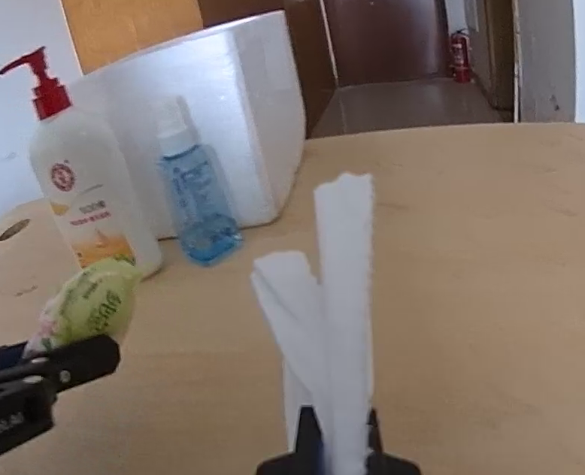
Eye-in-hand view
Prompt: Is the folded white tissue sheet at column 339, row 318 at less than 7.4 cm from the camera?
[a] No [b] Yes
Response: a

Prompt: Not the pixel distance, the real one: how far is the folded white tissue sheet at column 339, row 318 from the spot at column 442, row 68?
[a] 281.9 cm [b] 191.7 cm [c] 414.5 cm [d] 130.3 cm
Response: c

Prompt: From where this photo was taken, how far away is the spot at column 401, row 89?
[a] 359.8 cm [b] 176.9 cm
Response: a

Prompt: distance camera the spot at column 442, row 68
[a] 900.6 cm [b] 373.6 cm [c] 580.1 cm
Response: b

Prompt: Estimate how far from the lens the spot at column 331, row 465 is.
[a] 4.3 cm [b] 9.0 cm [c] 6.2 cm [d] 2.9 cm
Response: b

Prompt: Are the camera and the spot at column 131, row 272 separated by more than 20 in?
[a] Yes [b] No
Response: b

